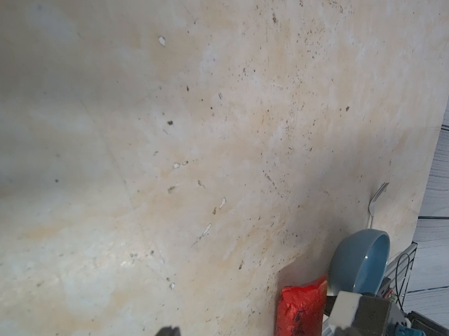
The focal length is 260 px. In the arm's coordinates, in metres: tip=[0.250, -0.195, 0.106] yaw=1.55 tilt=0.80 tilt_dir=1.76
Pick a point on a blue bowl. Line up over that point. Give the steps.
Blue bowl: at (359, 264)
Going straight down, the gripper lands at: (140, 240)
Error right in the picture ≈ 0.236 m
Error up in the picture ≈ -0.108 m
Picture right, in the arm's axes = (cos(yaw), sin(yaw)) = (cos(1.55), sin(1.55)) = (0.021, 1.000)
Picture up, in the arm's axes = (-sin(yaw), cos(yaw)) = (-1.000, 0.021)
Move = error right · picture right + error up · picture up = 0.236 · (0.021, 1.000) + (-0.108) · (-1.000, 0.021) = (0.113, 0.234) m
Goal = tip + move = (0.250, -0.195) + (0.113, 0.234) = (0.363, 0.039) m
Length of the move = √(0.113² + 0.234²) = 0.260 m
Lined up before moving (within 0.02 m)? 0.260 ≥ 0.02, so no
